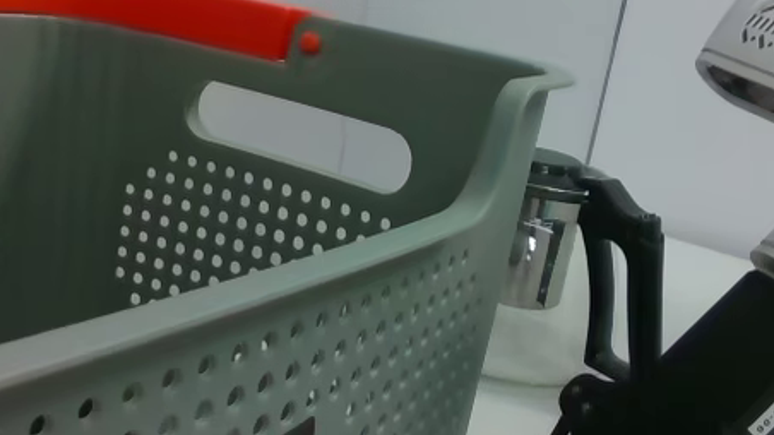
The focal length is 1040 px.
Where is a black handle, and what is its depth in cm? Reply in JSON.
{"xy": [612, 220], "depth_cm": 54.2}
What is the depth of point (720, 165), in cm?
92.2
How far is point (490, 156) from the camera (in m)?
0.297
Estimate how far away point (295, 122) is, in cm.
63.1
